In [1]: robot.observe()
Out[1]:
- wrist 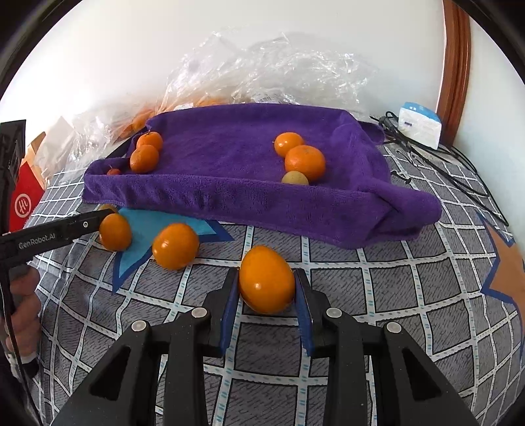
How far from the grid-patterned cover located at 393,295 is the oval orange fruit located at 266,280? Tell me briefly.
Just about 8.9 centimeters.

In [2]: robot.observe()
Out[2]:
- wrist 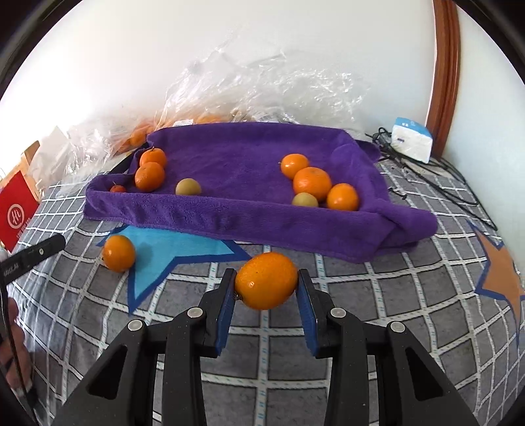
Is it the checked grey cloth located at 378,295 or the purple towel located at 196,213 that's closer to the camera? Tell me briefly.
The closer one is the checked grey cloth.

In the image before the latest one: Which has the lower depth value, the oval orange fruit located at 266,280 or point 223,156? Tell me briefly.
Pretty sure it's the oval orange fruit located at 266,280.

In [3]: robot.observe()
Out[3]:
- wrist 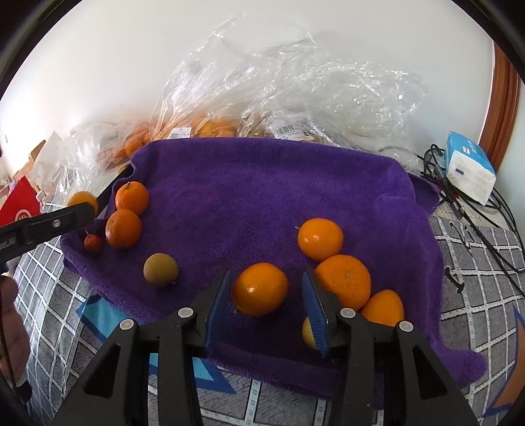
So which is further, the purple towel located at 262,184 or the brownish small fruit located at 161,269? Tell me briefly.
The more distant is the purple towel.

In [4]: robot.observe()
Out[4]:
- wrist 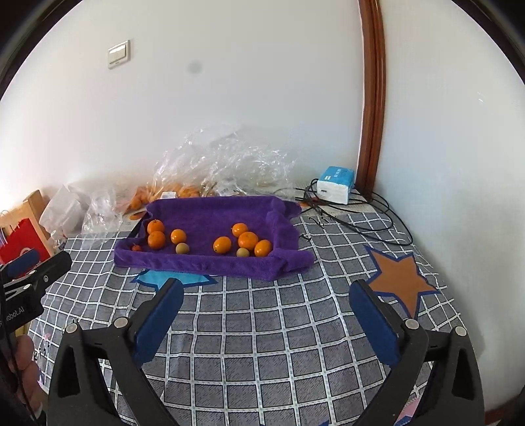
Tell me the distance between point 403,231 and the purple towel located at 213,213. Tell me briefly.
Around 50.6 centimeters, point to point.

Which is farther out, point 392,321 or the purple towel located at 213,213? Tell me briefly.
The purple towel located at 213,213 is the farther one.

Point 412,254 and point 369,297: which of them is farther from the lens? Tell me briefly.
Farther: point 412,254

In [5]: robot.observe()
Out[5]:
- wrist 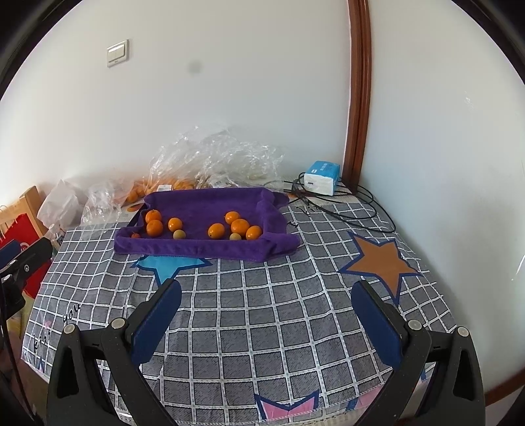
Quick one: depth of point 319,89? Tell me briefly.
Looks like 54.2 centimeters.

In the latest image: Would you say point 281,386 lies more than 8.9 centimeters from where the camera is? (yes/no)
Yes

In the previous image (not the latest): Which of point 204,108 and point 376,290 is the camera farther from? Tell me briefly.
Point 204,108 is more distant.

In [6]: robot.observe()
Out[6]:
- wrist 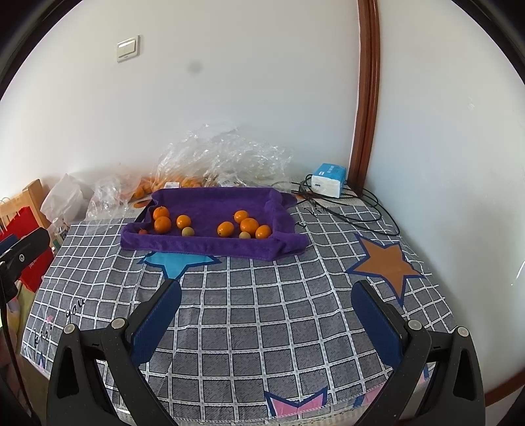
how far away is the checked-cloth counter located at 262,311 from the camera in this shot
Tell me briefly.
It's about 28.4 centimeters away.

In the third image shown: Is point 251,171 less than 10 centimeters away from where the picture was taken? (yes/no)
No

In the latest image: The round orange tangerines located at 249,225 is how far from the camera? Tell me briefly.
Its depth is about 41.2 centimeters.

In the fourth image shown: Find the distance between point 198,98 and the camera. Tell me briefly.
48.2 centimeters from the camera.

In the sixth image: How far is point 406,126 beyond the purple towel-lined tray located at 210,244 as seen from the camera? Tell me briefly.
It's 5.7 centimeters farther away.

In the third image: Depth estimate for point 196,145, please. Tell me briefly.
Roughly 23.7 centimeters.

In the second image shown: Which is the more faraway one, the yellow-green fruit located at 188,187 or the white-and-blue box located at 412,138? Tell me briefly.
The white-and-blue box lies farther out.

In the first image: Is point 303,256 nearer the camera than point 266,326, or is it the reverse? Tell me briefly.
Point 266,326 is nearer the lens.

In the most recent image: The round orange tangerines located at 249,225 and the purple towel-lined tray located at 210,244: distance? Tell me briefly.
The distance is about 9.1 centimeters.

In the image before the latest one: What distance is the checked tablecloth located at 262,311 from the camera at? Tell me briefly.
Somewhere near 28.3 centimeters.

